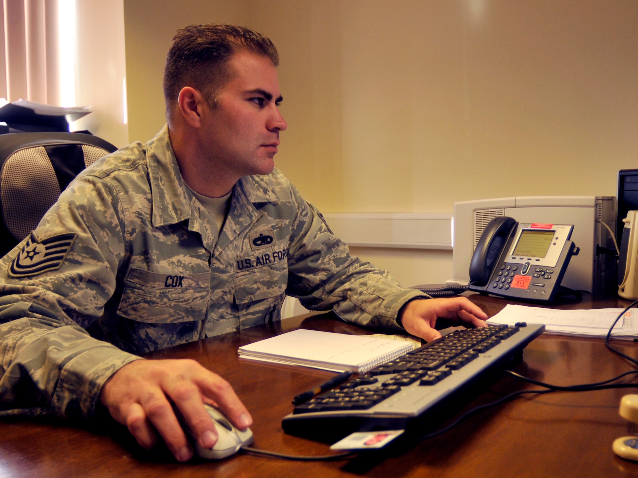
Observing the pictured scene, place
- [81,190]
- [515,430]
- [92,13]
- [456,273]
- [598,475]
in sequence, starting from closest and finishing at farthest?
[598,475], [515,430], [81,190], [456,273], [92,13]

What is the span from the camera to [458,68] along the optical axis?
2.08 metres

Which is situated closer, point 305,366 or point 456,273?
point 305,366

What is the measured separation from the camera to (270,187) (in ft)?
4.39

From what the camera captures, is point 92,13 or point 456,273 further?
point 92,13

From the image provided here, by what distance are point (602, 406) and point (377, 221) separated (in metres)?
1.74

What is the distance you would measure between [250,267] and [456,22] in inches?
56.8

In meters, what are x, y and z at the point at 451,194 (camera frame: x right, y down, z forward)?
(0.54, -0.18, 2.15)

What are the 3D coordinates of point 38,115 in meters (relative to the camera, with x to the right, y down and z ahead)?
(-1.04, -0.46, 1.96)

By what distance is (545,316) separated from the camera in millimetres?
1069

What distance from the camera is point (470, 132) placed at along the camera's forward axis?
2.08 metres

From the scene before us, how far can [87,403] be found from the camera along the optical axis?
592 millimetres

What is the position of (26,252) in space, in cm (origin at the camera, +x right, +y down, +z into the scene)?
(-47, 2, 85)

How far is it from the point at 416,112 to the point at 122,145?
4.01 ft

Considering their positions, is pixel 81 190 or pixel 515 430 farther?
pixel 81 190

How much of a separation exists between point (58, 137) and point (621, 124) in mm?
1722

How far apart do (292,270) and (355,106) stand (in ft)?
4.23

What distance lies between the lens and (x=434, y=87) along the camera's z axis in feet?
7.06

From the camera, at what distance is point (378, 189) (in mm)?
2374

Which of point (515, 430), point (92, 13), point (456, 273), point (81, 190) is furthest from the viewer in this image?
point (92, 13)

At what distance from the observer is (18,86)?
7.06 ft

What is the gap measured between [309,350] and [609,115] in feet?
4.97

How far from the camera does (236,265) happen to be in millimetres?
1193
